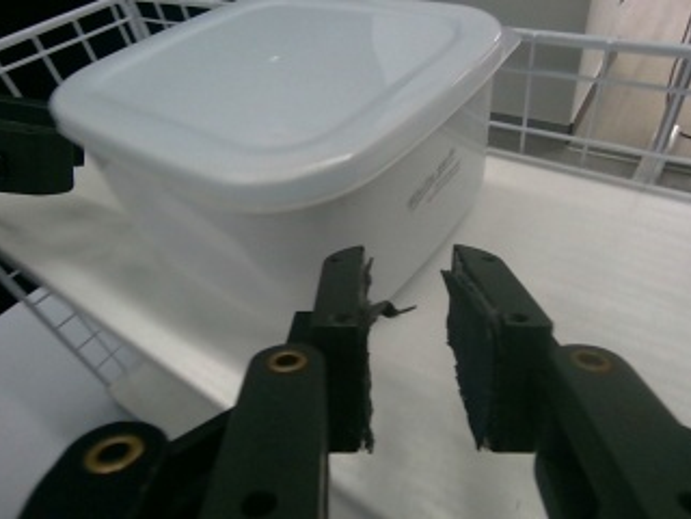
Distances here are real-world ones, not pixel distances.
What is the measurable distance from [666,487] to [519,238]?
0.132m

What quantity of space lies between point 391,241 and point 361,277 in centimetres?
5.4

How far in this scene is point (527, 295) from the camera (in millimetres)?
76

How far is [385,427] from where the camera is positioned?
124 mm

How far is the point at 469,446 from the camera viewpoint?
0.386ft

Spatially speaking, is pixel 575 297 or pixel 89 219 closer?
pixel 575 297

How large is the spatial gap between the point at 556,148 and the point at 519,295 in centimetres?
174.1

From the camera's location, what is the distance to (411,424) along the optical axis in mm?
123

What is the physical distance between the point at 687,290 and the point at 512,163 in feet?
0.276

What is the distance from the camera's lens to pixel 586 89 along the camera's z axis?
158.9cm

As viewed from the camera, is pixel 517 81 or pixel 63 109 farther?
pixel 517 81

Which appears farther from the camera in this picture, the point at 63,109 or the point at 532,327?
the point at 63,109

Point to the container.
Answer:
(281, 120)

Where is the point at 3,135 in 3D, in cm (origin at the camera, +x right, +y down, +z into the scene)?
(-11.5, -4.2, 16.2)

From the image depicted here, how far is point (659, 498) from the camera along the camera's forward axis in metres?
0.043

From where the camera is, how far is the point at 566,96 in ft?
5.011

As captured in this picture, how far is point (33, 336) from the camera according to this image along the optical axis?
45.3 cm

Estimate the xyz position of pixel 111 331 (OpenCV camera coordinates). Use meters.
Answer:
(-0.080, 0.025, 0.164)
